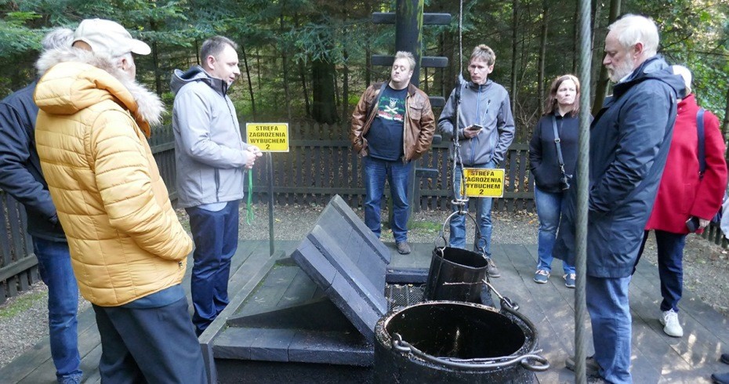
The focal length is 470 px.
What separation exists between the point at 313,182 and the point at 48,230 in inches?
207

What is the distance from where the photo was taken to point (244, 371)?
2.77 m

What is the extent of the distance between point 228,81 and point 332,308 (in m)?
1.70

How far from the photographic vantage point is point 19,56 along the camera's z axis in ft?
17.5

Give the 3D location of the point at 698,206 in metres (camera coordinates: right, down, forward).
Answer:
(2.33, 0.10, 3.32)

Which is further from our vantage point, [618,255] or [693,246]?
[693,246]

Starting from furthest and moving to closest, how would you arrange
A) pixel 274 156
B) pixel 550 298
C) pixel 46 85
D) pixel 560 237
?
pixel 274 156
pixel 550 298
pixel 560 237
pixel 46 85

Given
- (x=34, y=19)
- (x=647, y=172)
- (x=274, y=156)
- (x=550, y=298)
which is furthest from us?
(x=274, y=156)

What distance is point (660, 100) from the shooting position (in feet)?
7.89

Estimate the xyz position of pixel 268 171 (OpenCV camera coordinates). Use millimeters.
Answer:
(-924, -200, 4566)

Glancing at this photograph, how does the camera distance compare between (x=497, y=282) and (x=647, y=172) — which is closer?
(x=647, y=172)

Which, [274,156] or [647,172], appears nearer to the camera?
[647,172]

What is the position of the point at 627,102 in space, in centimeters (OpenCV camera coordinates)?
(138, -47, 248)

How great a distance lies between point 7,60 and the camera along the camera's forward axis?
16.8 feet

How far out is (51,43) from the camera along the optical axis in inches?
94.3

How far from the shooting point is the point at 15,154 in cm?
250

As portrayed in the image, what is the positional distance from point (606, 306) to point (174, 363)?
231 centimetres

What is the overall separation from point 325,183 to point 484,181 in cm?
363

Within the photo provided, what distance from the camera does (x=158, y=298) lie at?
202cm

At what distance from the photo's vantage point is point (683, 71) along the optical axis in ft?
10.5

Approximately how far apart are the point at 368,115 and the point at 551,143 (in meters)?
1.73

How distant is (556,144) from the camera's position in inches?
162

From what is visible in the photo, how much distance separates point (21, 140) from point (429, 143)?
3.34 m
